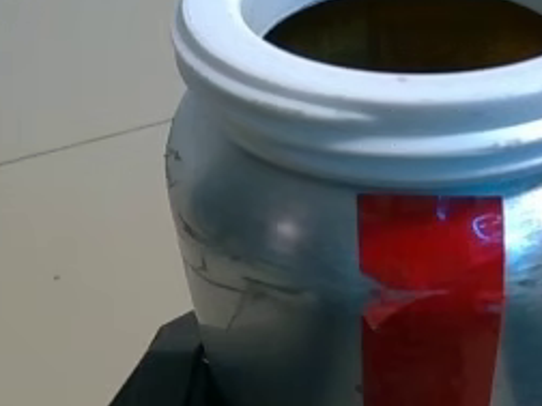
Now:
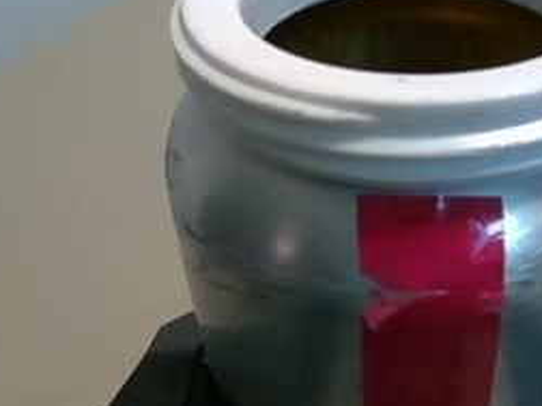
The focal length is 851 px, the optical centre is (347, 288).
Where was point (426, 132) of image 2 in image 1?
moved
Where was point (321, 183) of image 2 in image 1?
moved
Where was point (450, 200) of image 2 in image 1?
moved
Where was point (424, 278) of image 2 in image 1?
moved
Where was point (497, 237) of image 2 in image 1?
moved
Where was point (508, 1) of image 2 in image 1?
on the gripper
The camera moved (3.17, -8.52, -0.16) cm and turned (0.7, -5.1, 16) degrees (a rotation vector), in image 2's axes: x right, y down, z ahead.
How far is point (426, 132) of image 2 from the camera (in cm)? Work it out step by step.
Same point in image 1: it moved, so can't triangulate
Depth by eye ≈ 6.9 cm
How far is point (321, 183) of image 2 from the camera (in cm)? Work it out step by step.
Same point in image 1: it moved, so can't triangulate
Depth by eye ≈ 7.3 cm
